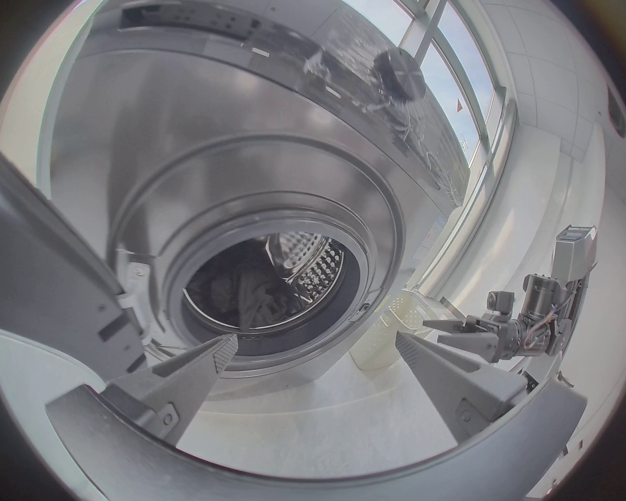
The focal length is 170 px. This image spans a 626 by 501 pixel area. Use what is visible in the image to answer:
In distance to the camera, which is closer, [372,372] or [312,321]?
[312,321]

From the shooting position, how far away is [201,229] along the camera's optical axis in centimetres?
13.4

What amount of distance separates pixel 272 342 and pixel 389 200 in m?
0.350

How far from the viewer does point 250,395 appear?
42.1 centimetres

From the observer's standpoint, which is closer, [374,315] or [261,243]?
[374,315]

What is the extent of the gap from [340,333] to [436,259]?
193.6 centimetres

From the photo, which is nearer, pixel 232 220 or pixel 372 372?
pixel 232 220

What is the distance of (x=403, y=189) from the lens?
191 millimetres

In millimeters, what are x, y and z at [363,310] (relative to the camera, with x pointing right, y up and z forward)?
(111, -131, 350)

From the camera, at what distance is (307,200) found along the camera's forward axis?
163mm

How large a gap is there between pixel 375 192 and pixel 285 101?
13.2 centimetres

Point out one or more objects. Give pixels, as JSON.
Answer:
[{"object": "open door", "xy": [52, 261]}]

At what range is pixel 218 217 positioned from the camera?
136 millimetres

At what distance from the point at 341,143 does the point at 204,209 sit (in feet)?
0.430

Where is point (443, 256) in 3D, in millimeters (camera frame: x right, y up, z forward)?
(1535, -77, 1684)

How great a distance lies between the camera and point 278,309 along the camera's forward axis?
0.401 m

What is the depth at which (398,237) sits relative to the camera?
0.249m

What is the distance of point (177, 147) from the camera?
87mm
